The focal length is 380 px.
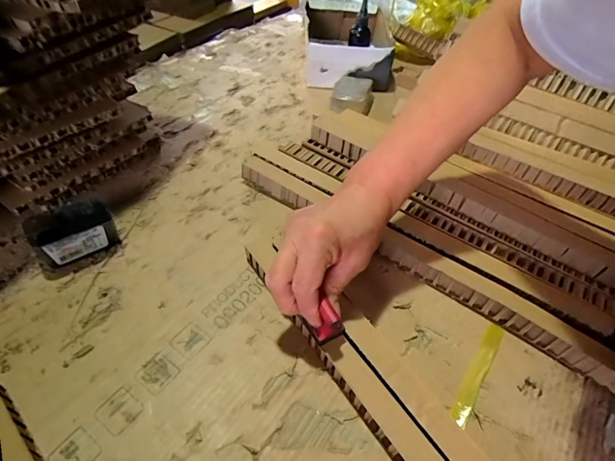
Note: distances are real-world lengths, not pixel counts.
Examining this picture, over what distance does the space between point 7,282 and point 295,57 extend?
2.103 feet

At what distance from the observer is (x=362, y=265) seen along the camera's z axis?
33.2 centimetres

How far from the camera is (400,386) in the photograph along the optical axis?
12.79 inches

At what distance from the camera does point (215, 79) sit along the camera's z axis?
2.282 ft

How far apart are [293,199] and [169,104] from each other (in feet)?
1.037

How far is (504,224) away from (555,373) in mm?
166

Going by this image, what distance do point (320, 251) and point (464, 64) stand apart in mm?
214

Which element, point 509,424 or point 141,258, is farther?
point 141,258

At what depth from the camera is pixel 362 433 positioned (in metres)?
0.318

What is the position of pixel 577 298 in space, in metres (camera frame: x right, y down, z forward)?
(0.287, 0.072, 0.401)

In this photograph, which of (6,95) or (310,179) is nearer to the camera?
(6,95)

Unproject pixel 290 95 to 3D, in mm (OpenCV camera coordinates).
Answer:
(-30, -243, 680)

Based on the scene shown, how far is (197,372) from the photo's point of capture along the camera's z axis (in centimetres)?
34.0

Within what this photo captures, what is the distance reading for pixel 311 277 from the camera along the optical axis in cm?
30.4

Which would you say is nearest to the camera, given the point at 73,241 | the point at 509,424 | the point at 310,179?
the point at 509,424

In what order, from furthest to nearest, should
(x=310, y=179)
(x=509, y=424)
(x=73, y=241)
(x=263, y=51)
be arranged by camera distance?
1. (x=263, y=51)
2. (x=310, y=179)
3. (x=73, y=241)
4. (x=509, y=424)

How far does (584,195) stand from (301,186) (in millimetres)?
344

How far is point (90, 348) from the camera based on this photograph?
1.134ft

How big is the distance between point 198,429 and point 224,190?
0.289 meters

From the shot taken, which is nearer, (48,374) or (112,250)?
(48,374)

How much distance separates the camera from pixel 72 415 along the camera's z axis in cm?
30.6

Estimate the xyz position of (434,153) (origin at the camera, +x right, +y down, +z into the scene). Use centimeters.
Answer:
(11.5, -7.0, 34.2)

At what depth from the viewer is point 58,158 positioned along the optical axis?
0.430m
